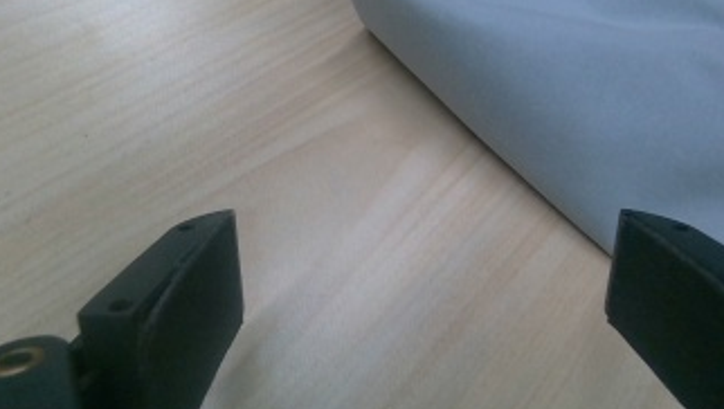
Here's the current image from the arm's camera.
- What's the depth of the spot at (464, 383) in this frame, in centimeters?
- Somewhere near 11.8 centimeters.
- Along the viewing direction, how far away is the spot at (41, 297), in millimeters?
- 119 millimeters, roughly.
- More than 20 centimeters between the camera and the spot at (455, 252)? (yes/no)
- No.
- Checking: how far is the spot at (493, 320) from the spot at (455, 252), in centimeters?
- I'd say 2.1 centimeters.
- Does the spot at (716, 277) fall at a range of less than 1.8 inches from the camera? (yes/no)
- No.
